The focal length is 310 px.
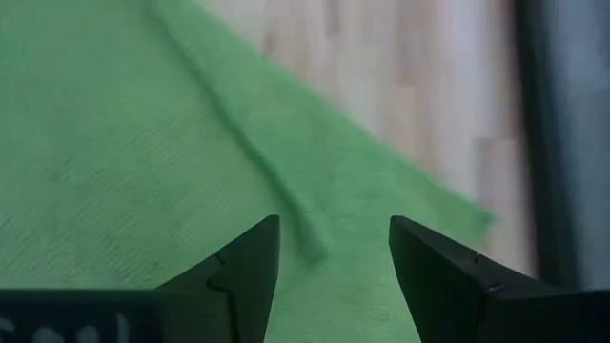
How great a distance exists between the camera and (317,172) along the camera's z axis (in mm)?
155

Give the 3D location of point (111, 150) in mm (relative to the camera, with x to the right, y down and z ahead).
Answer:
(-77, -9, 122)

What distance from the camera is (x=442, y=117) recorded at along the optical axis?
0.193m

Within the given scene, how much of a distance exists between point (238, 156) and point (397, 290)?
0.107m

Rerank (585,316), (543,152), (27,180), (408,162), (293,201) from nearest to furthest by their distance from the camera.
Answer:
(585,316), (27,180), (293,201), (408,162), (543,152)

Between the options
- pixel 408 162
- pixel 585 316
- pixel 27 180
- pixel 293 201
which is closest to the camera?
pixel 585 316

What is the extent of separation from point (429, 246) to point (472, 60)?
184 millimetres

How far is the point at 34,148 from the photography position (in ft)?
0.369

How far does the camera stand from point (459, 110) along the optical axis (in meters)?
0.200

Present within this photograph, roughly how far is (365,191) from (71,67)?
14.1 cm

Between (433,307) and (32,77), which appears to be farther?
(32,77)

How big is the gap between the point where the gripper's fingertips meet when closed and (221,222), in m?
0.053

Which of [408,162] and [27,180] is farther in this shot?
[408,162]

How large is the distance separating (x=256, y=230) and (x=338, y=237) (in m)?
0.073

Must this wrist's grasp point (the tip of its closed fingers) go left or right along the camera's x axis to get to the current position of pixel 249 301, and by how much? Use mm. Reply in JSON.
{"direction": "left", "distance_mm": 23}

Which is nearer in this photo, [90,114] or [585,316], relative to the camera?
[585,316]

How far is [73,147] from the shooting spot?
117 millimetres

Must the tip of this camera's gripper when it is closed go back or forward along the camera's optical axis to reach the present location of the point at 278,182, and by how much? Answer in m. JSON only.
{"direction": "forward", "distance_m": 0.038}

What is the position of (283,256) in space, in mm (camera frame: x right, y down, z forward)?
(-10, 38, 143)

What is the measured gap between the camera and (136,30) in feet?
0.431

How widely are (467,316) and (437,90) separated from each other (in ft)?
0.536

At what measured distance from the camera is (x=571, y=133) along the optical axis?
0.213m

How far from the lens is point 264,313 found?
82mm

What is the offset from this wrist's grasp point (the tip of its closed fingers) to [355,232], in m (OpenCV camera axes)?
(0.015, 0.012, 0.050)

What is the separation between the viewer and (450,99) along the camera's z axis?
7.80 inches

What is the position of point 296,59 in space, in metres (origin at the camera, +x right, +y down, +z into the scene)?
(-0.004, -0.059, 0.160)

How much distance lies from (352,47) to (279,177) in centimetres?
8.7
